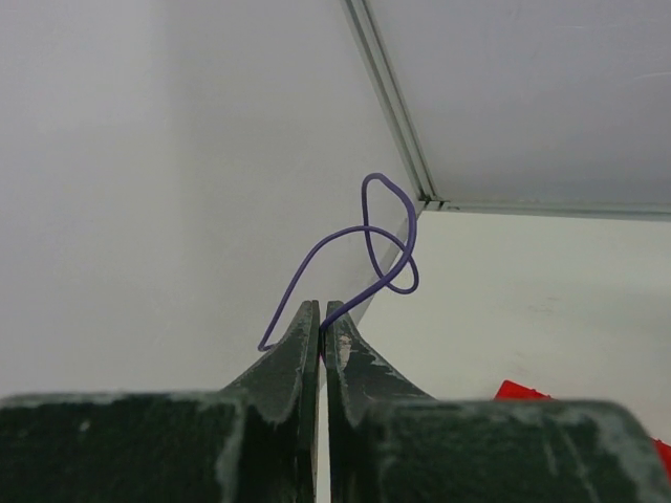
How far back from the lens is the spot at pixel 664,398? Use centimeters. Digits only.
45.2

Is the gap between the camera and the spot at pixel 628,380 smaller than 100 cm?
Yes.

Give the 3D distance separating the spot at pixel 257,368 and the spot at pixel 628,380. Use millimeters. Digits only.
518

